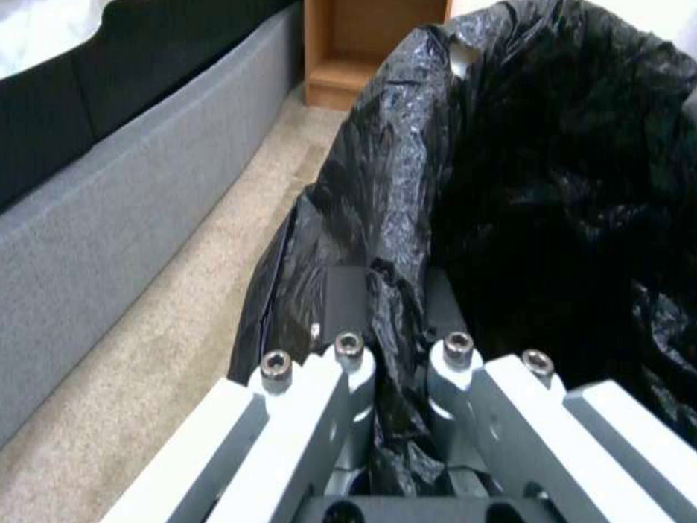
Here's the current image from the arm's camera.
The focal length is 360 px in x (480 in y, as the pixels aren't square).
Which one's further back, the point at (x=149, y=104) or the point at (x=467, y=44)? Answer in a sentence.
Answer: When the point at (x=149, y=104) and the point at (x=467, y=44) are compared by camera distance, the farther is the point at (x=149, y=104).
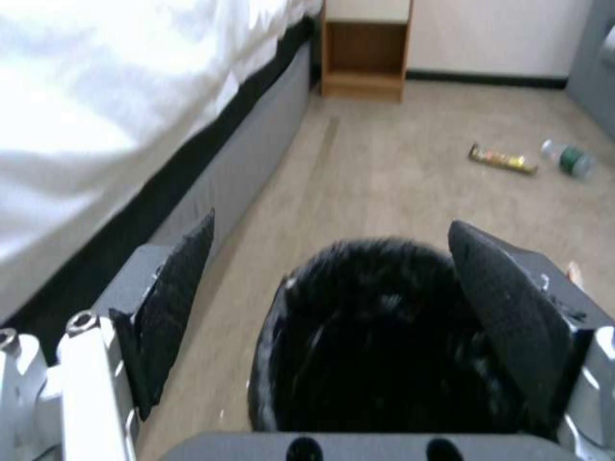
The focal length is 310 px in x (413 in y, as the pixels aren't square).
Which one's further back, the point at (x=527, y=104) or the point at (x=340, y=45)? Answer in a sentence.
Answer: When the point at (x=527, y=104) and the point at (x=340, y=45) are compared by camera distance, the farther is the point at (x=340, y=45).
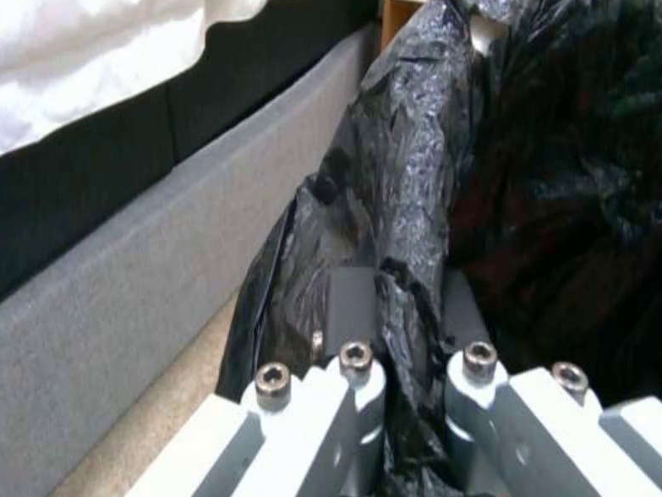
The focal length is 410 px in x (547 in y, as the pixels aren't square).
Which one's further back, the point at (x=241, y=85) or the point at (x=582, y=434)? Answer in a sentence.
Answer: When the point at (x=241, y=85) and the point at (x=582, y=434) are compared by camera distance, the farther is the point at (x=241, y=85).
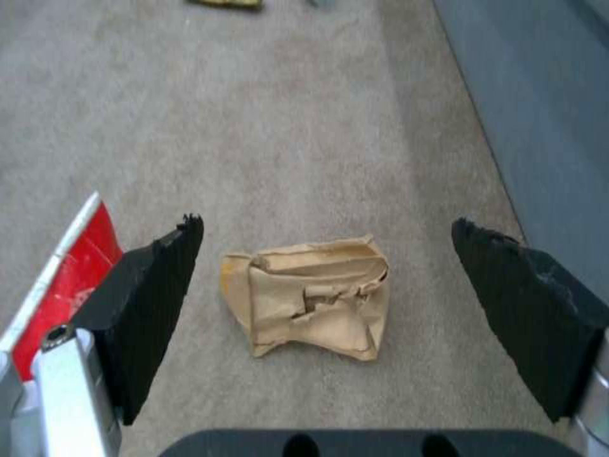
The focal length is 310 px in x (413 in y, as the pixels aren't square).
Which one's further back, the point at (x=195, y=337) or the point at (x=170, y=183)? Answer in a sentence.
Answer: When the point at (x=195, y=337) and the point at (x=170, y=183) are compared by camera distance, the farther is the point at (x=170, y=183).
